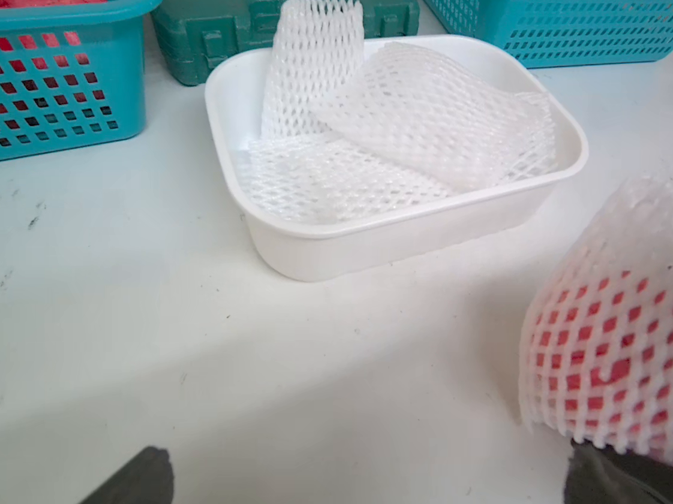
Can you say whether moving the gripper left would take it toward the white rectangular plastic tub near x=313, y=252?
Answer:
Yes.
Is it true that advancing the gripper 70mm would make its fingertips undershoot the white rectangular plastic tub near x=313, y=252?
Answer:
Yes.
